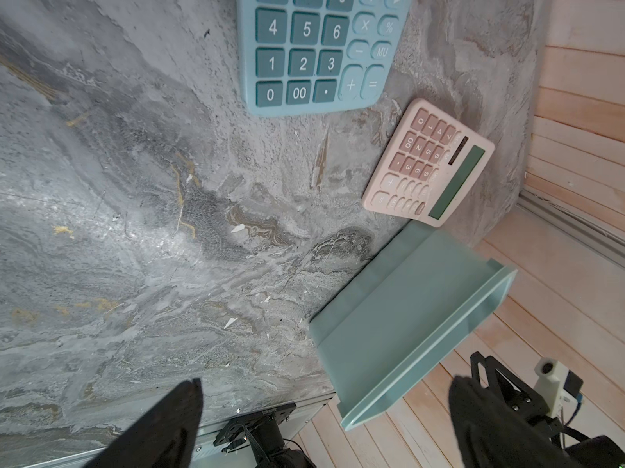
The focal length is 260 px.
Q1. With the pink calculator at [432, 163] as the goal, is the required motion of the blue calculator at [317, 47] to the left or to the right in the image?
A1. Right

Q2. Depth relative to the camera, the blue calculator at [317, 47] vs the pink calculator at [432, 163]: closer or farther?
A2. Closer

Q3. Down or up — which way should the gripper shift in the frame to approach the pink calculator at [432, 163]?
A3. Up

